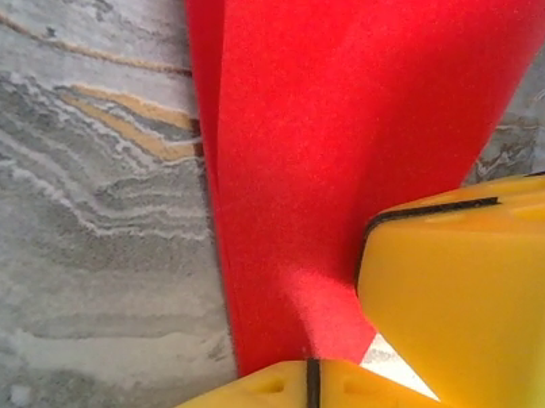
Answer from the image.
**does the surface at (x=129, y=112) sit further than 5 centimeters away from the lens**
Yes.

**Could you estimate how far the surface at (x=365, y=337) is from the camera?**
9.8 centimeters.

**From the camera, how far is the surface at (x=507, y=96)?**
10.6 centimeters.

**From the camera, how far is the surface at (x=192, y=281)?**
8.0 centimeters.

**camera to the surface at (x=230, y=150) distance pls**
7.7 centimeters.

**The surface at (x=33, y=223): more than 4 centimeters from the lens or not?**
Yes.

